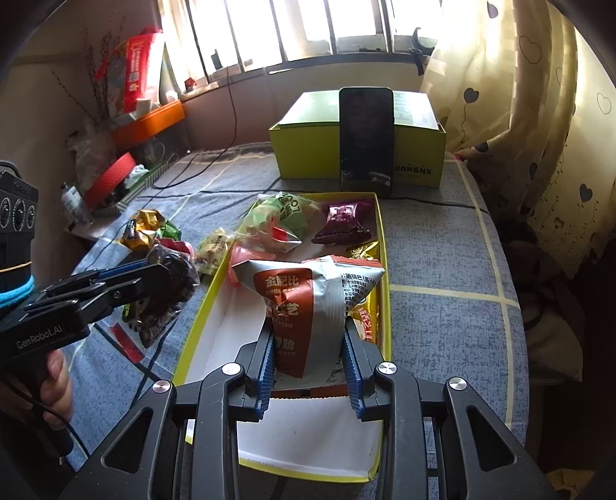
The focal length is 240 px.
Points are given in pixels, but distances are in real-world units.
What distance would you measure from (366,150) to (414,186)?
0.322ft

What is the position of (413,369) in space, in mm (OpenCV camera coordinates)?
(81, 83, 156)

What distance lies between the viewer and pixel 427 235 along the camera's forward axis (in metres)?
0.249

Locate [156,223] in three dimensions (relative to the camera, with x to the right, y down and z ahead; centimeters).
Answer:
(-24.6, -6.2, 32.6)

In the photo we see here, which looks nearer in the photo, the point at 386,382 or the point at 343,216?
the point at 386,382

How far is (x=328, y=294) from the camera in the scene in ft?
0.351

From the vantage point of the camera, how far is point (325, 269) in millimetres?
117

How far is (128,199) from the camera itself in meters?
0.494

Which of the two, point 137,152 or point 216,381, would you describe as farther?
point 137,152

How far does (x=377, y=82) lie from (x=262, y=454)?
678mm

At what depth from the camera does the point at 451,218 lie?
0.264m

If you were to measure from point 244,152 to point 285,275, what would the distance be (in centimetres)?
52.7

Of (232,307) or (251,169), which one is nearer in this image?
(232,307)

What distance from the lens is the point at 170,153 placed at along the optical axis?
25.92 inches

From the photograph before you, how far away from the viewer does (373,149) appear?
0.290m

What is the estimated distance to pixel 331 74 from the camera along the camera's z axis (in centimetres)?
45.7

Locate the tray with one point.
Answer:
(308,474)

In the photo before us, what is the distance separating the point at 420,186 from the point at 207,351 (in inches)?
14.25
